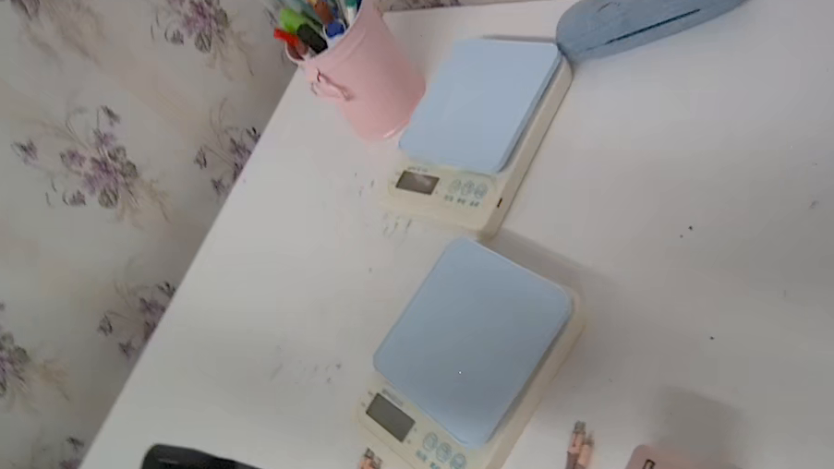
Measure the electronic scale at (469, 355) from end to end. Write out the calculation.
Actual size ≈ 16.4 cm
Endpoints: (403, 468), (522, 268)
Size in pixels = √((522 - 403)² + (468 - 268)²) = 233 px
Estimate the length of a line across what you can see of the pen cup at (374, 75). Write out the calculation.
Actual size ≈ 8.2 cm
Endpoints: (338, 106), (402, 51)
Size in pixels = √((402 - 338)² + (106 - 51)²) = 84 px
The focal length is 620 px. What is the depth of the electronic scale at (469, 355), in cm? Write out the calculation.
Depth = focal length × actual size / size in pixels = 620 × 16.4 / 233 = 43.6 cm
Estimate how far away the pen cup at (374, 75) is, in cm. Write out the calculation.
Depth = focal length × actual size / size in pixels = 620 × 8.2 / 84 = 60.5 cm
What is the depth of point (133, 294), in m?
0.775
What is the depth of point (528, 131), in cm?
53.0
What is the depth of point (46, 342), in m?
0.711
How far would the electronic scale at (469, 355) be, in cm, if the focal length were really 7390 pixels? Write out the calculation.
Depth = focal length × actual size / size in pixels = 7390 × 16.4 / 233 = 520.2 cm
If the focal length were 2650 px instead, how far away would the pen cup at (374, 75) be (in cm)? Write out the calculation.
Depth = focal length × actual size / size in pixels = 2650 × 8.2 / 84 = 258.7 cm
